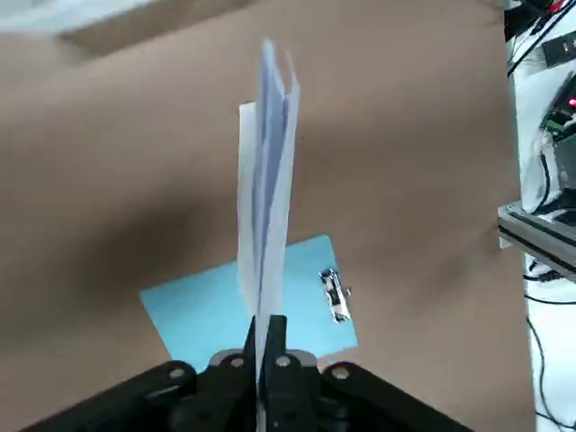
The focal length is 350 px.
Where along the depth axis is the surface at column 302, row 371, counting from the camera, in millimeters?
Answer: 104 mm.
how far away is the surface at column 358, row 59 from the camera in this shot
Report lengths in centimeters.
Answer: 45.6 cm.
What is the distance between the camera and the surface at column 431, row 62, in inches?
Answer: 18.3 in.
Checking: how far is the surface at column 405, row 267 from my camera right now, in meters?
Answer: 0.570 m.
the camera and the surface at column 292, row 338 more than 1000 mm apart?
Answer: No.
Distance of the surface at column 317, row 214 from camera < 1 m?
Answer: Yes.
